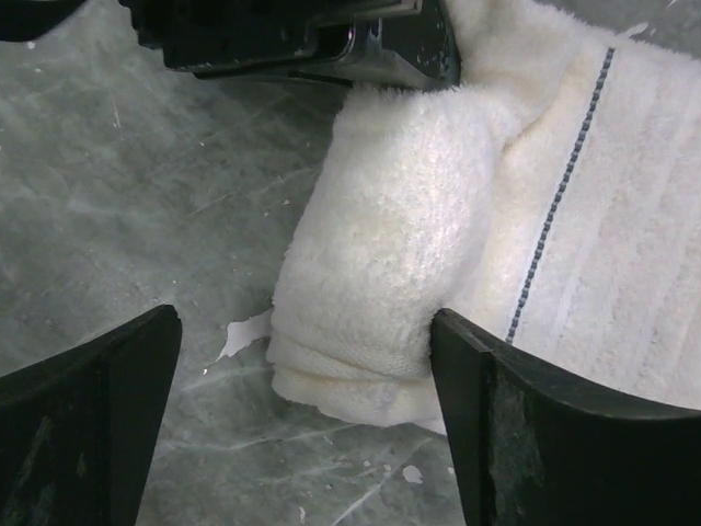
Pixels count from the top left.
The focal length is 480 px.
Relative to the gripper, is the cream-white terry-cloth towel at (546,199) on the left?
No.

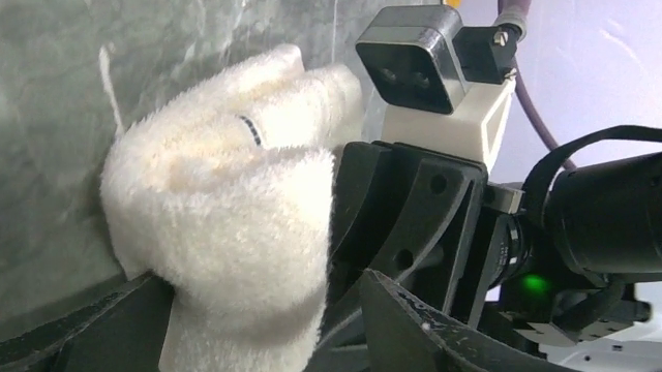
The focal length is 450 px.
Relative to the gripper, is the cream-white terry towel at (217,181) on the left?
Yes.

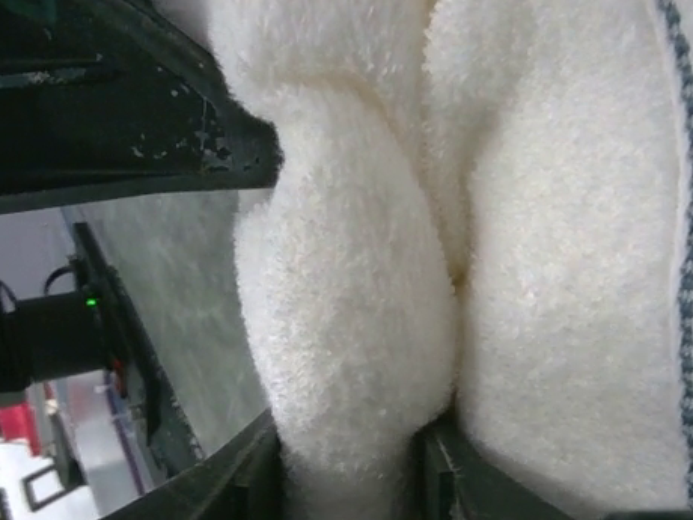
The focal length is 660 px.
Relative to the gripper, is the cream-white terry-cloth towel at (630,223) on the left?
No.

